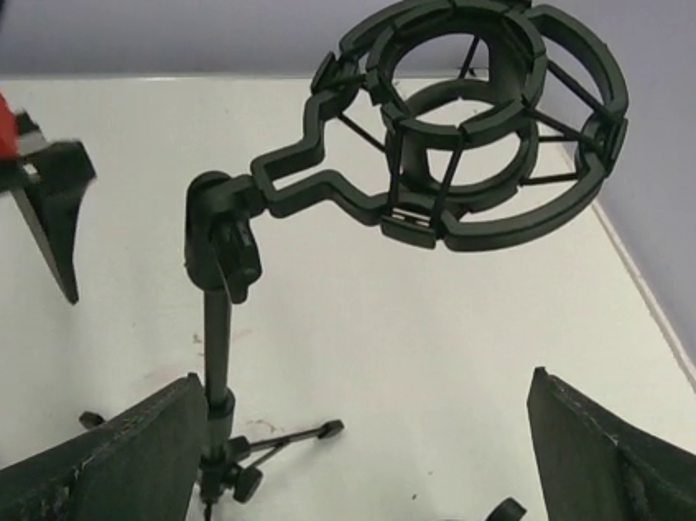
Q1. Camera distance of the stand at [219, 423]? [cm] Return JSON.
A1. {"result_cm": 32.0}

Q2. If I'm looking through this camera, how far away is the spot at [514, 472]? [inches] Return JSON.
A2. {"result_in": 19.2}

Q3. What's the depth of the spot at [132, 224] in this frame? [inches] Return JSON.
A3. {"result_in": 22.0}

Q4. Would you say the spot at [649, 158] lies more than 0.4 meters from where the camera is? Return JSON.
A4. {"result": true}

